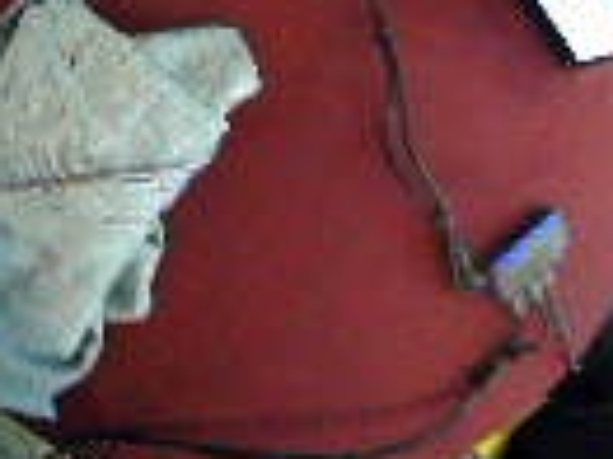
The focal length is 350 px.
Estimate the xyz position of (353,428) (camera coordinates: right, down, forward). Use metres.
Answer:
(0.029, 0.153, 0.260)

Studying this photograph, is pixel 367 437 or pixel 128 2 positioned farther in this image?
pixel 367 437

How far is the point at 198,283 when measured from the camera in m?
0.220

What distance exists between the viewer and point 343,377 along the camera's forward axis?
9.93 inches

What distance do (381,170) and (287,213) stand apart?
6.7 centimetres

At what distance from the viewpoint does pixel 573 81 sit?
0.838 feet

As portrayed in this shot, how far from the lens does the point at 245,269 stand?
224 mm

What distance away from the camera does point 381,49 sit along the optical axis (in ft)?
0.691

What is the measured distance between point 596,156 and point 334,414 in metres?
0.334

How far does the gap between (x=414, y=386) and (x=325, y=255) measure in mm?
133

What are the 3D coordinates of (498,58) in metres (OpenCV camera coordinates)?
(0.154, -0.132, 0.233)

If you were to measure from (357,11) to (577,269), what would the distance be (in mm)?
317

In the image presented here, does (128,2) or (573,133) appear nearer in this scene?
(128,2)

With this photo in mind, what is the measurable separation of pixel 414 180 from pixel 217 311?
15.4cm

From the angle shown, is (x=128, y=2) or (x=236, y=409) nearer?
(x=128, y=2)

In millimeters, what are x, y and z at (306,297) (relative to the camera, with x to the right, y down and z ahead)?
(-1, 44, 235)

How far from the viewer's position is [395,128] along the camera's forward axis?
22.4cm

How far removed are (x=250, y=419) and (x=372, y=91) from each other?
241 mm

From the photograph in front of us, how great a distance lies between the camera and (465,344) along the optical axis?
0.272 m

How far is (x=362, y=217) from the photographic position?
232 millimetres

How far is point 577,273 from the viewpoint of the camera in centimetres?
29.4
